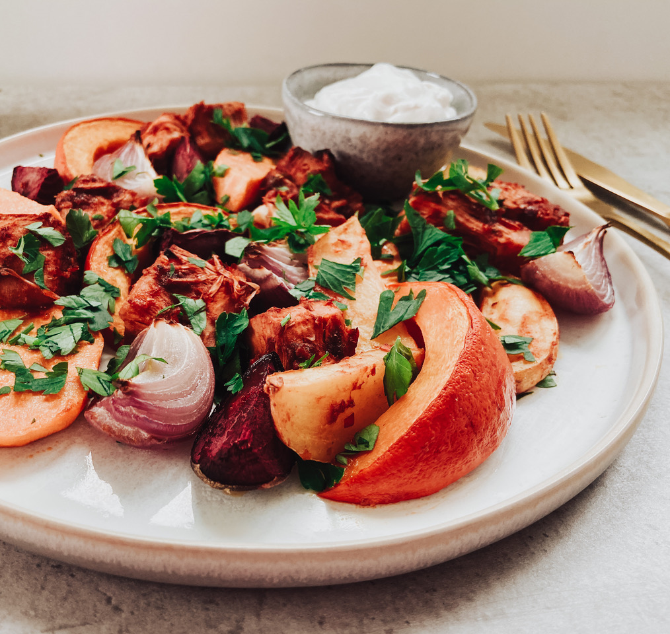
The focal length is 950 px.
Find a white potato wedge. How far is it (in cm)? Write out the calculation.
Pixel: (330, 402)
Edges: (277, 432), (422, 351)
Span in pixels = sqrt((422 - 277)^2 + (432 - 351)^2) = 166 px
Real span: about 5.6 cm
Distance from the camera = focal length * real span / span in pixels = 950 * 5.6 / 166 = 32.0 cm
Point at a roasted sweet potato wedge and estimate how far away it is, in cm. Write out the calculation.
Pixel: (523, 323)
Edges: (501, 281), (543, 378)
Span in pixels = sqrt((543 - 501)^2 + (378 - 281)^2) = 106 px
Real span: about 4.4 cm
Distance from the camera = focal length * real span / span in pixels = 950 * 4.4 / 106 = 39.4 cm
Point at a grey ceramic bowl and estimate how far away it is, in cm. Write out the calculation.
Pixel: (373, 141)
Edges: (285, 111), (452, 152)
Span in pixels = sqrt((452 - 285)^2 + (152 - 111)^2) = 172 px
Real span: about 8.7 cm
Distance from the camera = focal length * real span / span in pixels = 950 * 8.7 / 172 = 48.1 cm
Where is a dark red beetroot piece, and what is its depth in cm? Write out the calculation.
Pixel: (243, 437)
Edges: (230, 489), (266, 354)
Span in pixels = sqrt((266 - 230)^2 + (489 - 354)^2) = 140 px
Real span: about 4.8 cm
Distance from the camera = focal length * real span / span in pixels = 950 * 4.8 / 140 = 32.6 cm
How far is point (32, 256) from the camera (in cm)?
37.0
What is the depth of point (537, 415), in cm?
36.6
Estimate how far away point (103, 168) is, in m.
0.445
